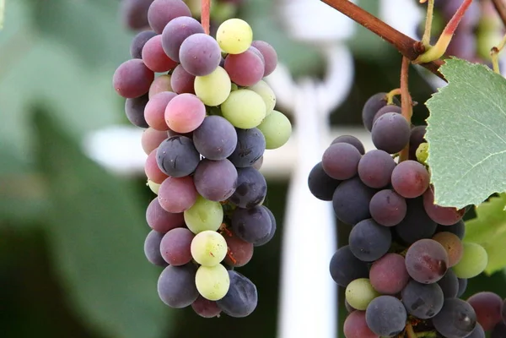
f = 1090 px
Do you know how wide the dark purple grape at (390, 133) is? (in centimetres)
1.5
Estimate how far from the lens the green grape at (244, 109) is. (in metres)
0.384
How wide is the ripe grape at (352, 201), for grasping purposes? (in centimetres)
1.8
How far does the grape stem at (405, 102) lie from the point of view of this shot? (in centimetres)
43.6
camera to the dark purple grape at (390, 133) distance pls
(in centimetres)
42.1
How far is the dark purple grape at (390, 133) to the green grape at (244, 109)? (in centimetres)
6.8
